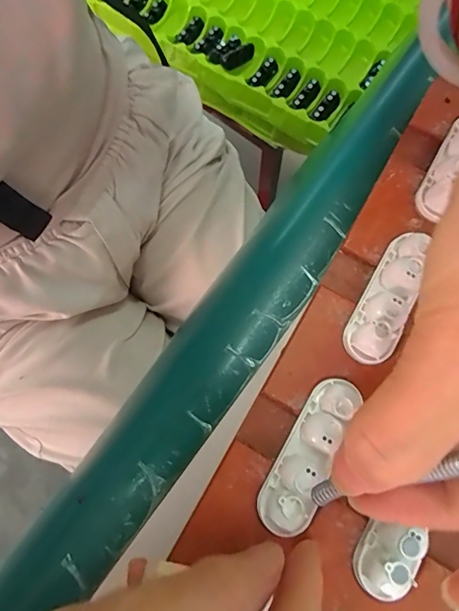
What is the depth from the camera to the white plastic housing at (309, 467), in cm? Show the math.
Opposite edges: (348, 381), (272, 533)
True span across the view ≈ 6.5 cm
Span in the image = √((348 − 272)² + (533 − 381)²) = 170 px
Focal length ≈ 430 px
Distance = focal length × true span ÷ span in the image = 430 × 6.5 ÷ 170 = 16.4 cm
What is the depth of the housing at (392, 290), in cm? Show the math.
Opposite edges: (422, 232), (358, 362)
True span across the view ≈ 6.1 cm
Span in the image = √((422 − 358)² + (362 − 232)²) = 145 px
Distance = focal length × true span ÷ span in the image = 430 × 6.1 ÷ 145 = 18.1 cm
